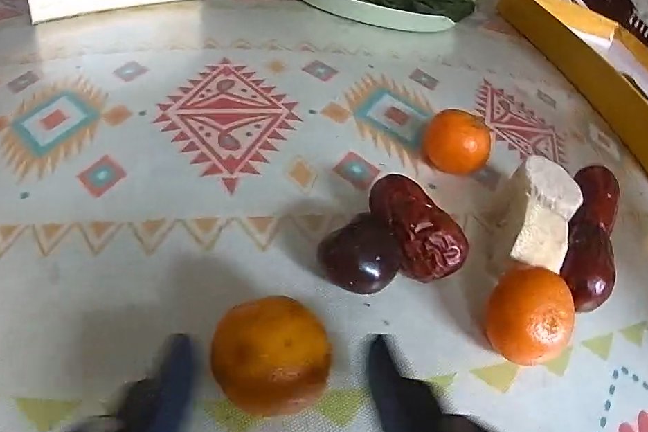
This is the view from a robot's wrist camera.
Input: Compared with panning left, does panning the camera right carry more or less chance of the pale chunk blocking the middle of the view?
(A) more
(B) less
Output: A
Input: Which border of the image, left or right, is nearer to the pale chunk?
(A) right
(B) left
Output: A
